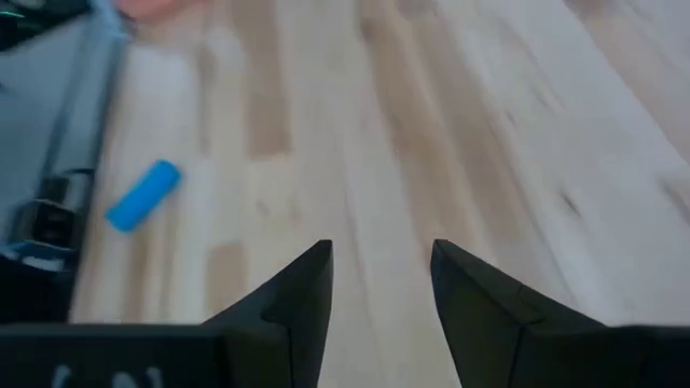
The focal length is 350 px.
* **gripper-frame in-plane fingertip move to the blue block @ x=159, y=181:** 19.3 cm to the left, 5.0 cm down
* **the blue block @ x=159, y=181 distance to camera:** 33.7 cm
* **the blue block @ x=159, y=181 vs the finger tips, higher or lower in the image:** higher
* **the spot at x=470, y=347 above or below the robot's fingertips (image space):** below
